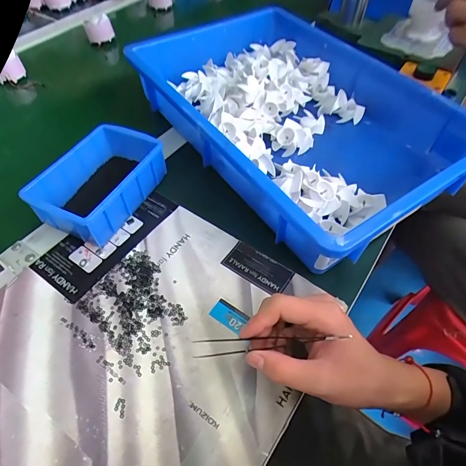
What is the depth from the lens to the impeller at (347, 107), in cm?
54.0
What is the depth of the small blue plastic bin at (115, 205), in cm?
40.4
